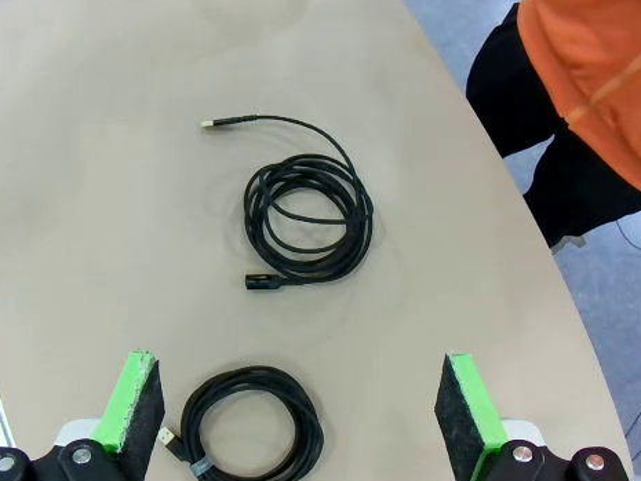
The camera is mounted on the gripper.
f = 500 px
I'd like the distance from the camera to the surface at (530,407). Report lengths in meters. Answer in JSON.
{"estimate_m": 0.478}
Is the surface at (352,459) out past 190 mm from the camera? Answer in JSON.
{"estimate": true}
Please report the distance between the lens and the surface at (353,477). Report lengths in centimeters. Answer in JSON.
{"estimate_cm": 43.2}
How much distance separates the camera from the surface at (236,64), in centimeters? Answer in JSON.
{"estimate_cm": 54.5}
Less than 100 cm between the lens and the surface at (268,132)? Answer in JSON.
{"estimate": true}
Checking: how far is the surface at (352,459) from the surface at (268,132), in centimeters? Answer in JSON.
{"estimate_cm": 34.2}
